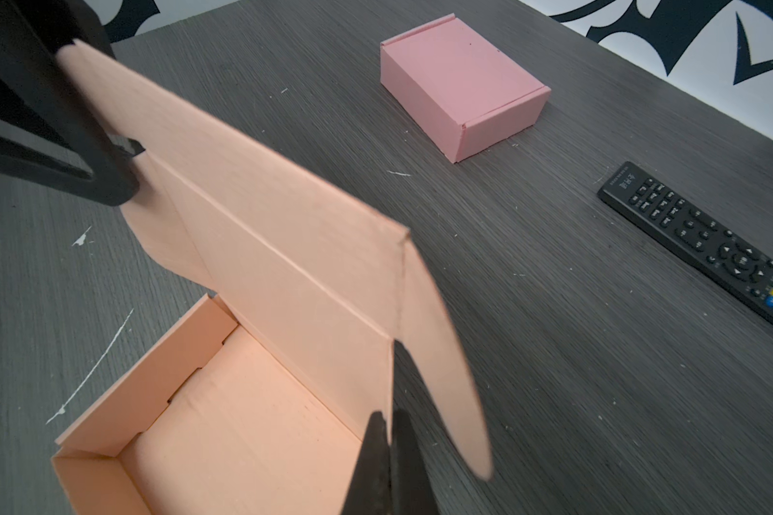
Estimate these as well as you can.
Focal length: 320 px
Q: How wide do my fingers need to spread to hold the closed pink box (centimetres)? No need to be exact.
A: 11
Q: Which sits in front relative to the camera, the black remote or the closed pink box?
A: black remote
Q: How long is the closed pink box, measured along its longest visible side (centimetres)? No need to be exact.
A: 16
